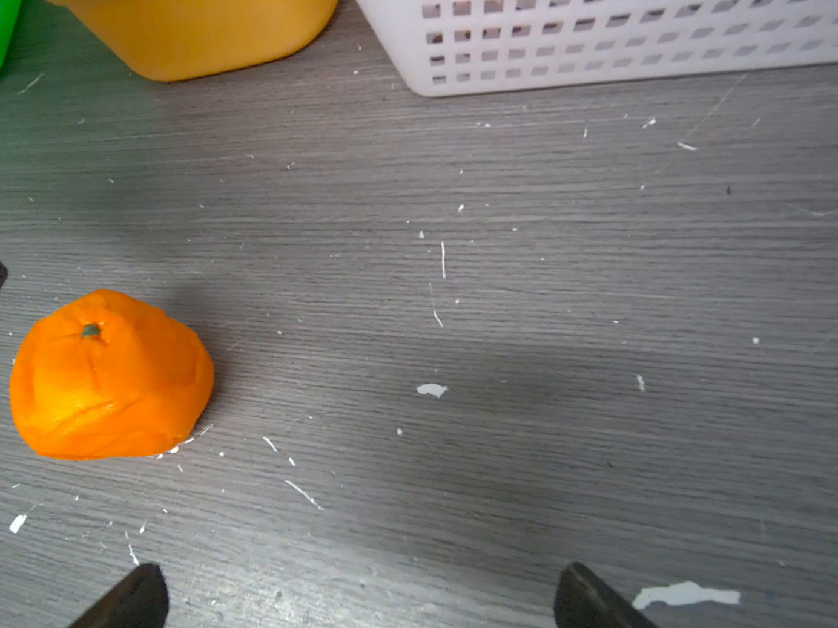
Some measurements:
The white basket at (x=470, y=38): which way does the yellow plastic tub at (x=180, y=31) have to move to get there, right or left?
right
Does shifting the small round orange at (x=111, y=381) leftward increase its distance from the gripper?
yes
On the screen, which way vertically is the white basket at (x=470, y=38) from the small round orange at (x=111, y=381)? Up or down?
up
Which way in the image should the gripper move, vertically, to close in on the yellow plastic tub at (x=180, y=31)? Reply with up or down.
up
